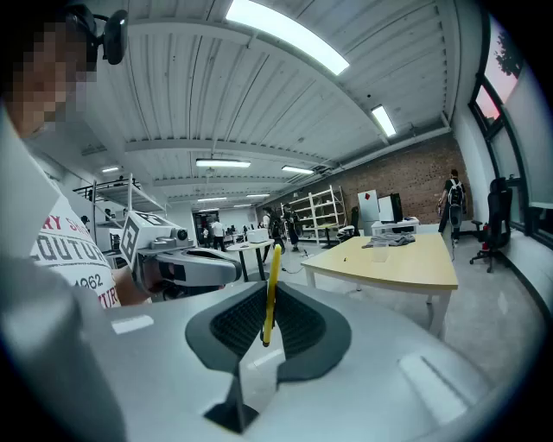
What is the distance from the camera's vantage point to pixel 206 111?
1557 mm

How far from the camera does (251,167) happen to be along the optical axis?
3.979 metres

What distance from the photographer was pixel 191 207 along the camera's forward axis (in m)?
4.837

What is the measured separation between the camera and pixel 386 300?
1144 millimetres

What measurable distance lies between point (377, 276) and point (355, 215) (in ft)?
10.458

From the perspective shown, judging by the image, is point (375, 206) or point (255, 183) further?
point (255, 183)

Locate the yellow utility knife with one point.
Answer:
(270, 293)

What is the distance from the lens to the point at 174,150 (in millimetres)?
1986

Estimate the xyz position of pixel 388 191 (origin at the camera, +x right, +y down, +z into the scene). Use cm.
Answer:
(344.4, -87.2, 318.9)

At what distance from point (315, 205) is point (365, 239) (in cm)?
389.6

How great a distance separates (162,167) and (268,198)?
4055 mm

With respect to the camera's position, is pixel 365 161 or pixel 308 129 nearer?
pixel 308 129

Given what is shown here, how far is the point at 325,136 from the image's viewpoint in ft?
9.092

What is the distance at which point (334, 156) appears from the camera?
3.934 m

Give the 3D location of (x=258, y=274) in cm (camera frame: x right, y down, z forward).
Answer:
(-36.3, 122.9, 282.3)

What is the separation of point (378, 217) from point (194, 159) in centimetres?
504.7

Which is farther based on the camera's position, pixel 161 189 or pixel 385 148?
pixel 161 189

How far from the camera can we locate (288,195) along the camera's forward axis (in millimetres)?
5807
